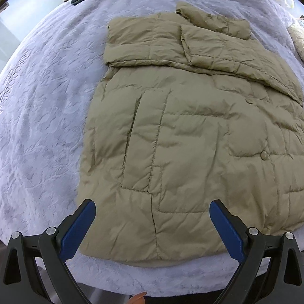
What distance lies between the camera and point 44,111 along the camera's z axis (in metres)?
0.232

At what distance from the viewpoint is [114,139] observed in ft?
0.613

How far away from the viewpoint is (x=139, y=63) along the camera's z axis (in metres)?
0.217

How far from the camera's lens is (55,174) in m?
0.210

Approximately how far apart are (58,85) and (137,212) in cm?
29.8

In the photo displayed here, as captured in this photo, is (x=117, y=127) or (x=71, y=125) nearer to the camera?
(x=117, y=127)

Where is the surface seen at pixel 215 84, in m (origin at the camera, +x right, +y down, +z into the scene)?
(0.111, -0.120, 0.218)

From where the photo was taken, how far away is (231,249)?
0.059 metres

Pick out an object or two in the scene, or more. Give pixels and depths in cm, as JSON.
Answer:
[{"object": "padded jacket", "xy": [197, 140], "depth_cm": 18.4}, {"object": "bed", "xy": [34, 128], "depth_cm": 22.4}]

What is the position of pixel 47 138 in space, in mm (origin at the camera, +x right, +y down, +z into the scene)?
(-198, -29, 222)

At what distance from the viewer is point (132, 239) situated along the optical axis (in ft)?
0.514

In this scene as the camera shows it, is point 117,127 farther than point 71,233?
Yes

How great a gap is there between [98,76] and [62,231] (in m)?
0.271

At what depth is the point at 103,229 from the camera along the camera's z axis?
0.519 feet

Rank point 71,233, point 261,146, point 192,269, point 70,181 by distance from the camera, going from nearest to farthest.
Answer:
point 71,233 < point 192,269 < point 261,146 < point 70,181

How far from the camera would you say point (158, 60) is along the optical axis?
0.218 metres

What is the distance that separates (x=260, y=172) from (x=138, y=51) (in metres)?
0.288

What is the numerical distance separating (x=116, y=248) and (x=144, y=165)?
11.7cm
